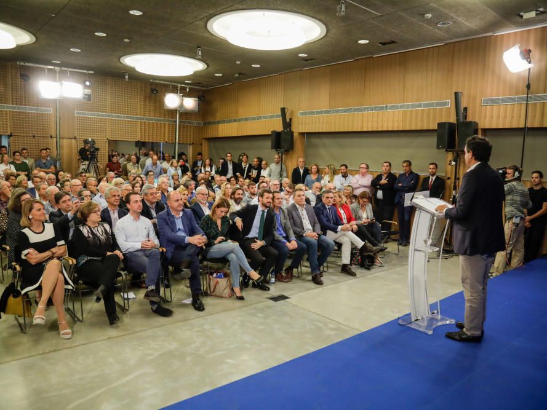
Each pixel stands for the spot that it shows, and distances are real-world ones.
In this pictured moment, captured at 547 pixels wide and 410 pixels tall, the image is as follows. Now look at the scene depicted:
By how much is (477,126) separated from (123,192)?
664 cm

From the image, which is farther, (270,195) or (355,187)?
(355,187)

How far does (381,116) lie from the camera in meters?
9.67

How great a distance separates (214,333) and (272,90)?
31.7 feet

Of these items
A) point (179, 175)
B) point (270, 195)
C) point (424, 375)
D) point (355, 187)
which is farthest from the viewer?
point (179, 175)

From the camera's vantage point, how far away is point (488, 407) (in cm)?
274

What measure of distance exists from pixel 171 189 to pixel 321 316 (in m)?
4.15

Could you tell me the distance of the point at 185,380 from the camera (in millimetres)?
3117

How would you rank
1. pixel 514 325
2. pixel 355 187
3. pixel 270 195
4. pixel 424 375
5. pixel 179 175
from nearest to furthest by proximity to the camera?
pixel 424 375
pixel 514 325
pixel 270 195
pixel 355 187
pixel 179 175

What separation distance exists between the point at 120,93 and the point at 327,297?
37.6 feet

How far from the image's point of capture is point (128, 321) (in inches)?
168

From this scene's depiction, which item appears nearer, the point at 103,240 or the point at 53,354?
the point at 53,354

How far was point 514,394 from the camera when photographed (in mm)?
2902

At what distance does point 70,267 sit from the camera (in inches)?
177

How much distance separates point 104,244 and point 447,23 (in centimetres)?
672

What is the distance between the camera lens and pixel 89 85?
12.4m

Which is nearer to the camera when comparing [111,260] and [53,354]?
[53,354]

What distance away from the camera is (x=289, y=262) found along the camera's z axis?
6.85m

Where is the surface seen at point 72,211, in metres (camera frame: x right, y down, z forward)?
(-2.55, 0.08, 5.22)

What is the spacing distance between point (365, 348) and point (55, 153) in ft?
40.4

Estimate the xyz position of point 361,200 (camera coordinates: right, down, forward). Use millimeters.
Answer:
(1507, -84, 6995)

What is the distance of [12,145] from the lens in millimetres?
12167

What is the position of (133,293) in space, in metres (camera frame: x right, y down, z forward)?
(-1.72, 1.09, 5.05)
